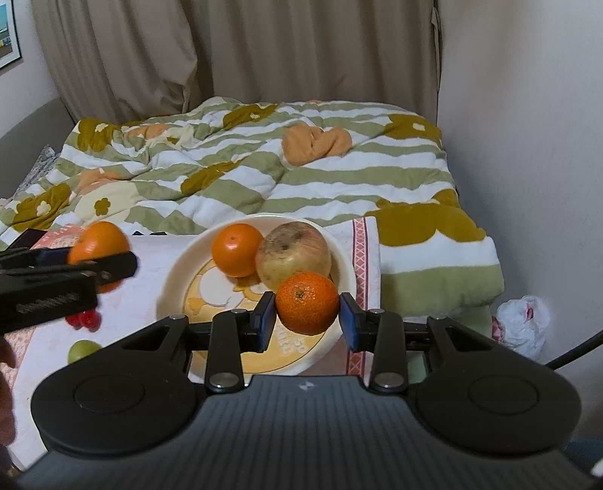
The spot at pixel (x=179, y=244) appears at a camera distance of 36 cm.
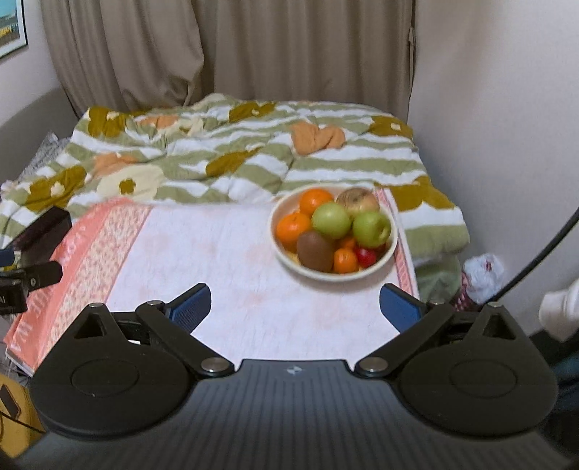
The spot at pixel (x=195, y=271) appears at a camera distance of 39 cm.
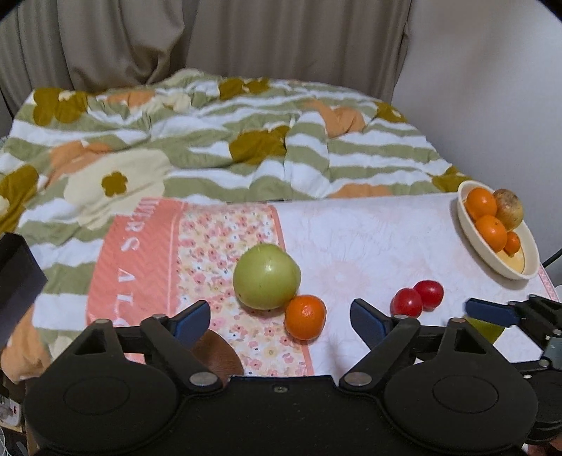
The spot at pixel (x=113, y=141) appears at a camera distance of 60 cm.
